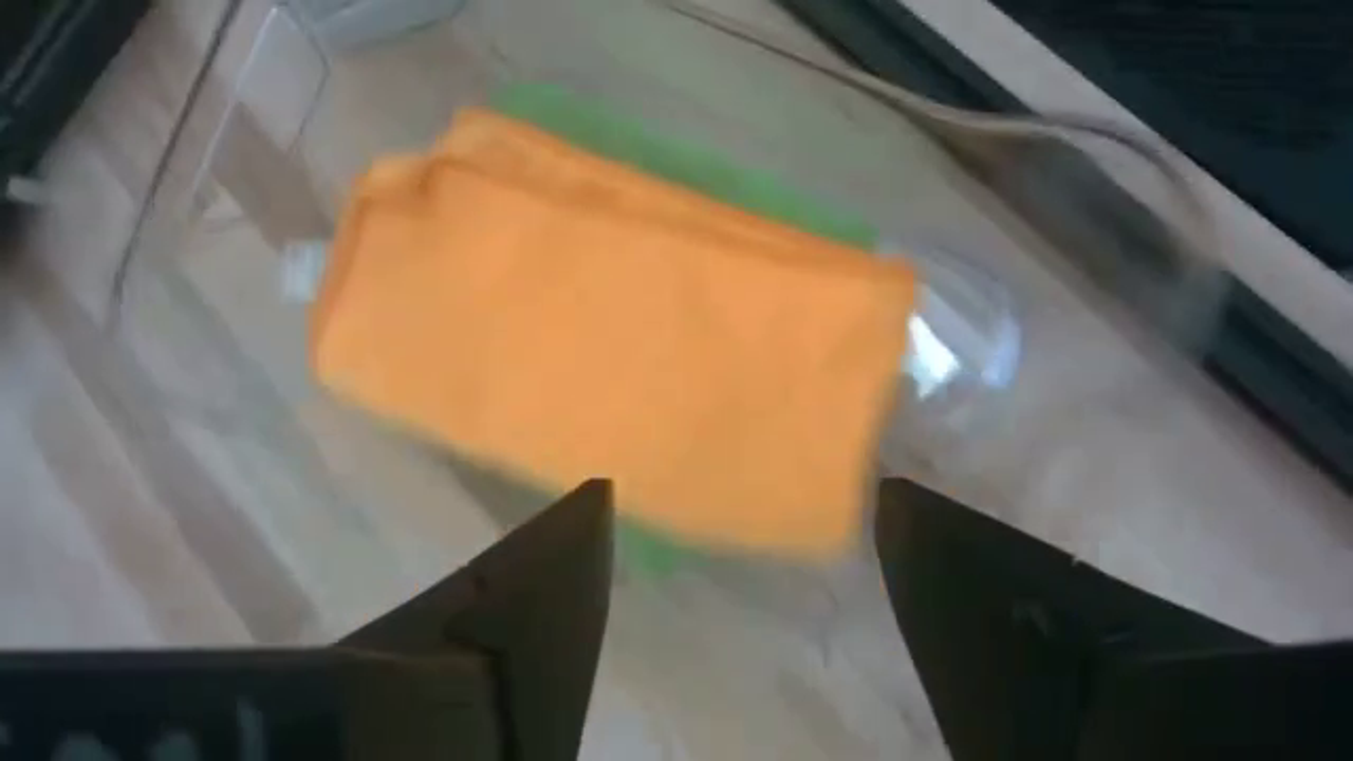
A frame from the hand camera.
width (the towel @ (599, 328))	10.6cm.
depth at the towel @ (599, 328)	22.0cm.
